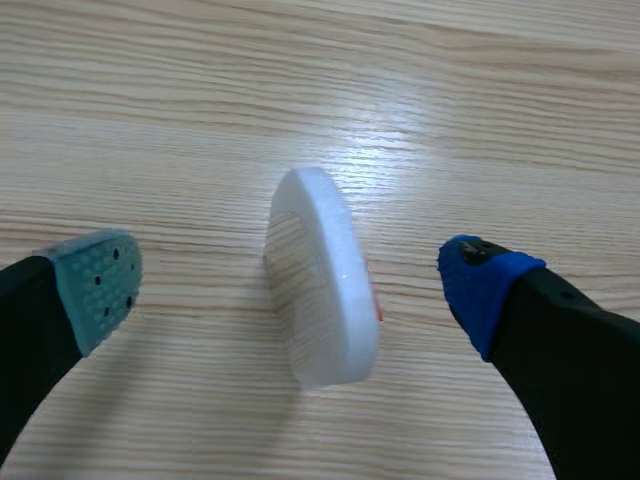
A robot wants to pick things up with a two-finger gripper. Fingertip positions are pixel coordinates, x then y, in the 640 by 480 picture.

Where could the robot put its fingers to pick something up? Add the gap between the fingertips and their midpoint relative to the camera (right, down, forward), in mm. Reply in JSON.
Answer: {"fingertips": [[260, 294], [378, 266]], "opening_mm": 35, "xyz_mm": [-1, 12, 113]}

